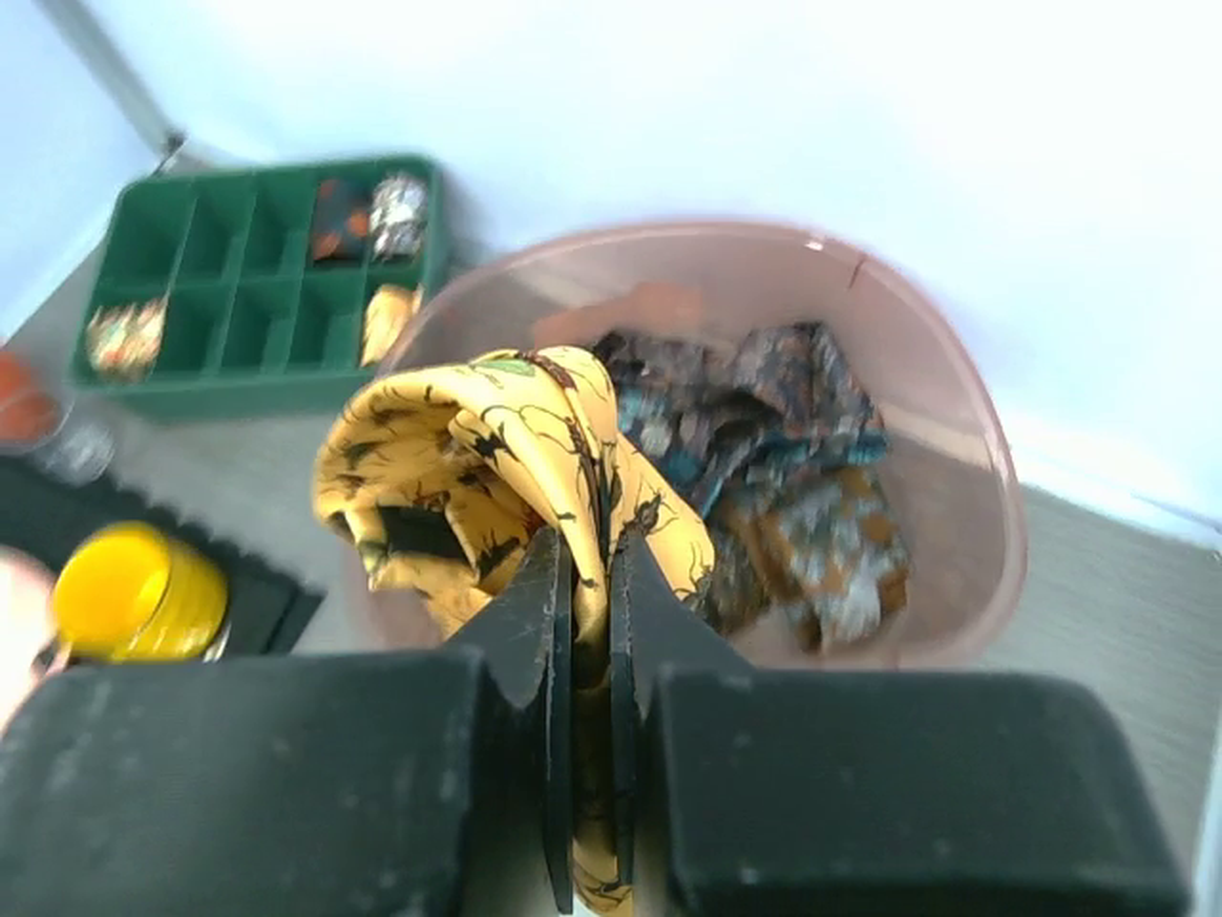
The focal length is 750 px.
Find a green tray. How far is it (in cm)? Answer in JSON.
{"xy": [260, 339], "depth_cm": 70.3}
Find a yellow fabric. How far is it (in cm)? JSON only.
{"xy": [503, 444], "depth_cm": 12.2}
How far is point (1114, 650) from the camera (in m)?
0.556
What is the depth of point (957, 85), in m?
0.392
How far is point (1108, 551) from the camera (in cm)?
58.7
